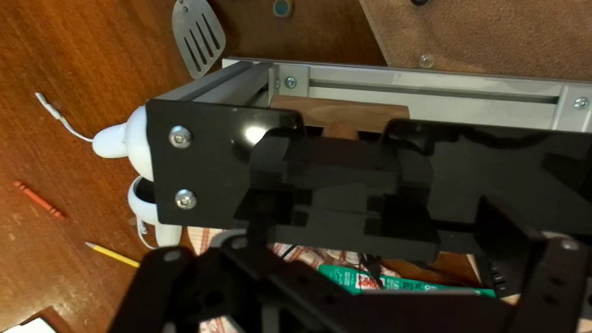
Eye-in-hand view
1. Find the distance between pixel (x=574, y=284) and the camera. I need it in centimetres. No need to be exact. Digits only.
9
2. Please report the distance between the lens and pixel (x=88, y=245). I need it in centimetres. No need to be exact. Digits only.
58
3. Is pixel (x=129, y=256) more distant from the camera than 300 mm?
Yes
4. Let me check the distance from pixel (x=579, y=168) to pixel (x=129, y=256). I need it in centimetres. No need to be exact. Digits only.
58
